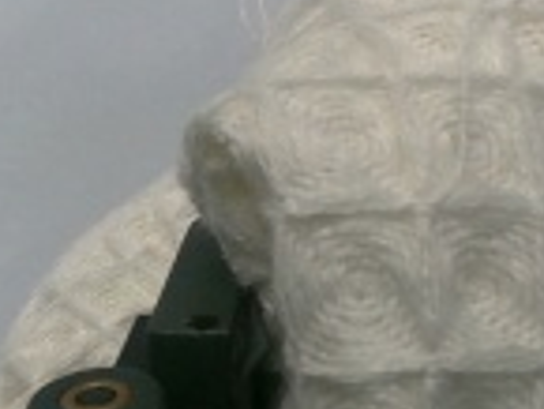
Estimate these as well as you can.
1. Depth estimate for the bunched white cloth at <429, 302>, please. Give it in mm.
72mm
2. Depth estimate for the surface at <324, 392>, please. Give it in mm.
75mm
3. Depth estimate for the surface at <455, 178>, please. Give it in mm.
74mm
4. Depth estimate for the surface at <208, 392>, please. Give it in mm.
80mm
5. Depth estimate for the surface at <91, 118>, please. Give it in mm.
156mm
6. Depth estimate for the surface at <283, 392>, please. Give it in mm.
82mm
